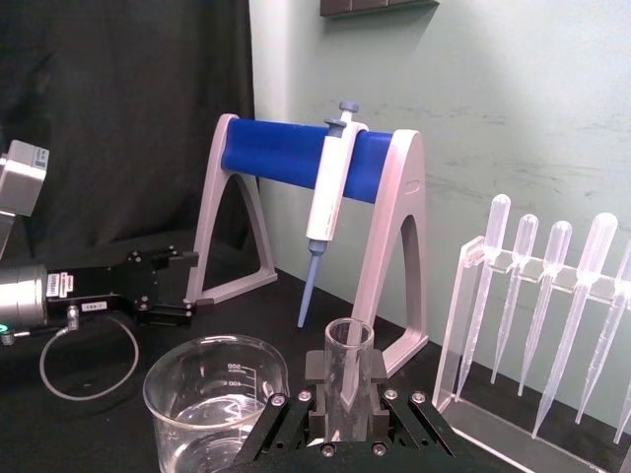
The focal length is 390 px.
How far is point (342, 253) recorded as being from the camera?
1014 millimetres

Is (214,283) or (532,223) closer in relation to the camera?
(532,223)

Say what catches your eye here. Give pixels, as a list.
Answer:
- tube (347, 347)

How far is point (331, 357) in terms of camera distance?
0.444 feet

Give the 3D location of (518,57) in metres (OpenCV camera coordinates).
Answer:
(0.330, -0.292, 0.625)

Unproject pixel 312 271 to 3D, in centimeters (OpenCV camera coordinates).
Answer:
(-0.3, 3.6, 41.0)

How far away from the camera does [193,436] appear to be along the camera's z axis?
0.23 meters

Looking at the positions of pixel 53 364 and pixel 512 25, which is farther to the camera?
pixel 512 25

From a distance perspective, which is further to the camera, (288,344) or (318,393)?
(288,344)

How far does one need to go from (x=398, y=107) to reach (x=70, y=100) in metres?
0.61

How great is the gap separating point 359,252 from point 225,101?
477 millimetres

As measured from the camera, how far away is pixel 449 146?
74.2 cm

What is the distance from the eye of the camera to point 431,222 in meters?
0.81

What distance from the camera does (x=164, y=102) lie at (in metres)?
0.78

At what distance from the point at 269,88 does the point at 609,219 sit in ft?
3.03

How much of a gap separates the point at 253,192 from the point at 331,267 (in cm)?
51.4

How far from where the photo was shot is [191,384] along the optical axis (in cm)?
30.2

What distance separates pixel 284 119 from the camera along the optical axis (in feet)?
3.38
